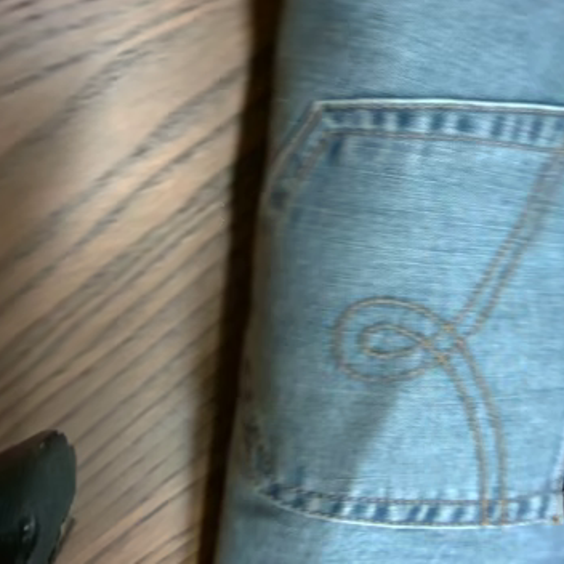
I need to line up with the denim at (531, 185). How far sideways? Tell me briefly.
0.058 m right, more or less.

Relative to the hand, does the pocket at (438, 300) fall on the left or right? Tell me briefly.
Right, as far as I can tell.

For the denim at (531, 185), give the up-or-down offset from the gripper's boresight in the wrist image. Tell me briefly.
Offset is 0.032 m up.

